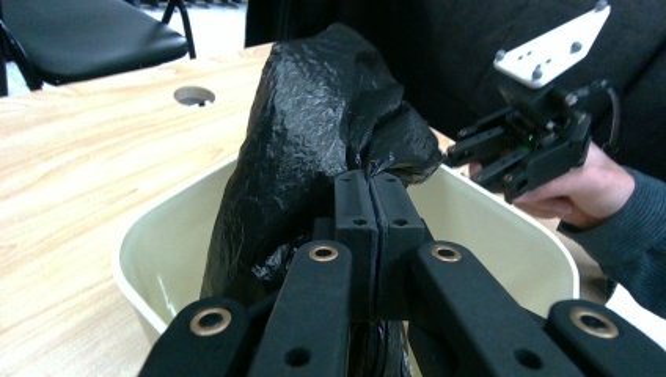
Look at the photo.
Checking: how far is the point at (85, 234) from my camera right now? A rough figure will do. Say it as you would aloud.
two hundred sixty-six millimetres
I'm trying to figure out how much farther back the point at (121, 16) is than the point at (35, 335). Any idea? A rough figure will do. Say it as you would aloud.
six hundred eighty-six millimetres
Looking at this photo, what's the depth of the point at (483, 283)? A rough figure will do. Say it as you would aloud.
sixty-three millimetres
